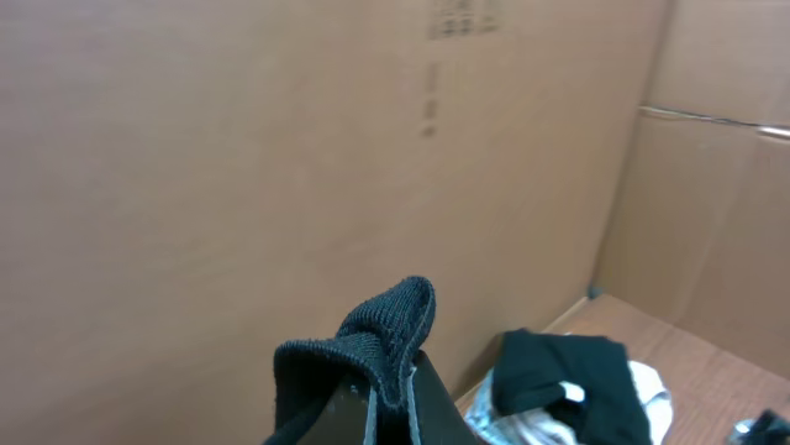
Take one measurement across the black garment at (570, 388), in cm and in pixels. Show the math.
Actual size ≈ 22.2 cm
Opposite edges: (492, 381), (636, 394)
Apparent size = √((636 − 492)² + (394 − 381)²) = 145 px
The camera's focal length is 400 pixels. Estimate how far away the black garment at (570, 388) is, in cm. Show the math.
Depth = focal length × actual size / apparent size = 400 × 22.2 / 145 = 61.2 cm
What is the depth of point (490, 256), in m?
0.630
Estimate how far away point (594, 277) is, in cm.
103.2
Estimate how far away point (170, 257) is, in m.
0.289
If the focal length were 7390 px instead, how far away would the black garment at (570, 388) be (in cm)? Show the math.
Depth = focal length × actual size / apparent size = 7390 × 22.2 / 145 = 1131.4 cm
